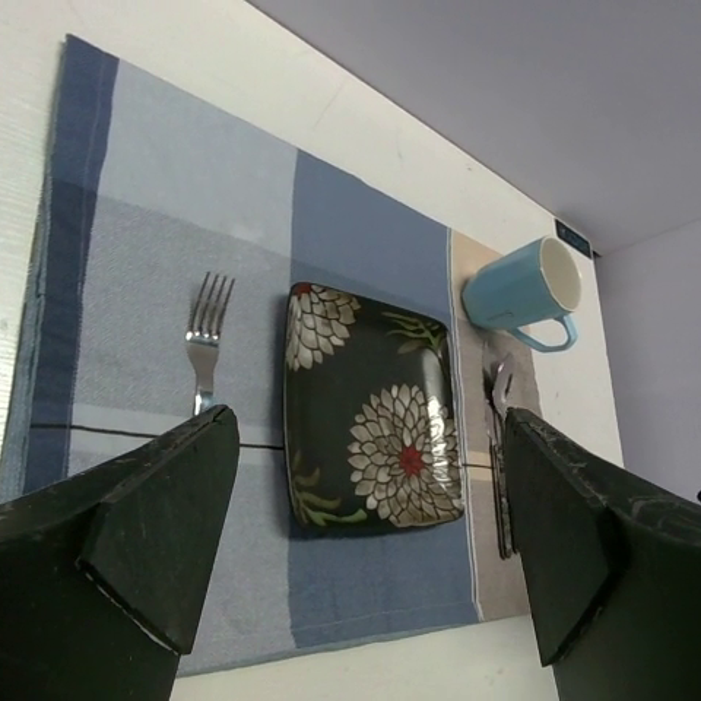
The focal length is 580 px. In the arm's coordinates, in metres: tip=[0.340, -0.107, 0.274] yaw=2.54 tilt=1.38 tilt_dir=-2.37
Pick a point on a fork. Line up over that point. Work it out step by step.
Fork: pixel (203, 332)
Where the gripper would land: (55, 515)
Error right in the image ~ 0.066 m
Error up in the image ~ 0.135 m
Image right, in the arm's axes = (cos(yaw), sin(yaw)) = (cos(2.54), sin(2.54)) = (-0.824, 0.566)
Image up, in the arm's axes = (-sin(yaw), cos(yaw)) = (-0.566, -0.824)
Move = error right * image right + error up * image up = 0.066 * (-0.824, 0.566) + 0.135 * (-0.566, -0.824) = (-0.131, -0.074) m
Goal = tip + move = (0.340, -0.107) + (-0.131, -0.074) = (0.209, -0.181) m
Length of the move = sqrt((-0.131)**2 + (-0.074)**2) = 0.150 m
Lined up before the move (within 0.02 m)? 0.150 >= 0.02, so no
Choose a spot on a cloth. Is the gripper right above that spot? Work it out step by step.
Cloth: pixel (168, 190)
Where the gripper would land: (55, 515)
Error right in the image ~ 0.021 m
Error up in the image ~ 0.231 m
Image right, in the arm's axes = (cos(yaw), sin(yaw)) = (cos(2.54), sin(2.54)) = (-0.824, 0.566)
Image up, in the arm's axes = (-sin(yaw), cos(yaw)) = (-0.566, -0.824)
Move = error right * image right + error up * image up = 0.021 * (-0.824, 0.566) + 0.231 * (-0.566, -0.824) = (-0.148, -0.178) m
Goal = tip + move = (0.340, -0.107) + (-0.148, -0.178) = (0.192, -0.285) m
Length of the move = sqrt((-0.148)**2 + (-0.178)**2) = 0.231 m
Lined up (within 0.02 m)? 0.231 >= 0.02, so no
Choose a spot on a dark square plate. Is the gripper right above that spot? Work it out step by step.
Dark square plate: pixel (368, 408)
Where the gripper would land: (55, 515)
Error right in the image ~ 0.221 m
Error up in the image ~ 0.114 m
Image right, in the arm's axes = (cos(yaw), sin(yaw)) = (cos(2.54), sin(2.54)) = (-0.824, 0.566)
Image up, in the arm's axes = (-sin(yaw), cos(yaw)) = (-0.566, -0.824)
Move = error right * image right + error up * image up = 0.221 * (-0.824, 0.566) + 0.114 * (-0.566, -0.824) = (-0.247, 0.031) m
Goal = tip + move = (0.340, -0.107) + (-0.247, 0.031) = (0.093, -0.076) m
Length of the move = sqrt((-0.247)**2 + 0.031**2) = 0.249 m
Lined up (within 0.02 m)? 0.249 >= 0.02, so no
